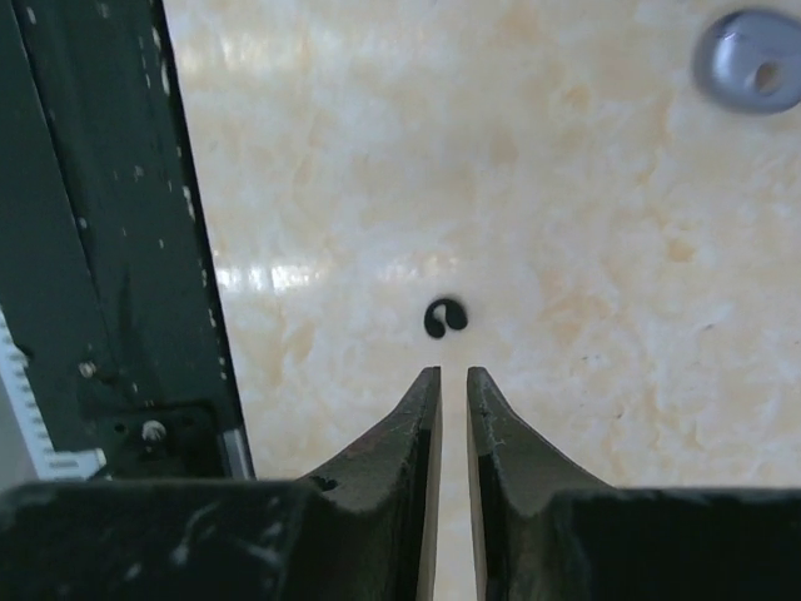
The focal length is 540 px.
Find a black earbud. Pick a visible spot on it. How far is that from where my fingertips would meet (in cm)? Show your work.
Where the fingertips would meet: at (455, 379), depth ≈ 14.9 cm
Black earbud: at (456, 318), depth ≈ 32.9 cm
Ahead = object depth - fingertip depth = 32.9 - 14.9 = 18.0 cm
Right of the fingertips ≈ -0.4 cm
Down from the fingertips ≈ -1.2 cm
Distance = √(ahead² + right² + down²) = √(18.0² + (-0.4)² + (-1.2)²) = 18.0 cm
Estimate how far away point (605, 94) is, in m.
0.30
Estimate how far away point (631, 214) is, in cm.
32.1
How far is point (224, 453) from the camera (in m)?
0.35
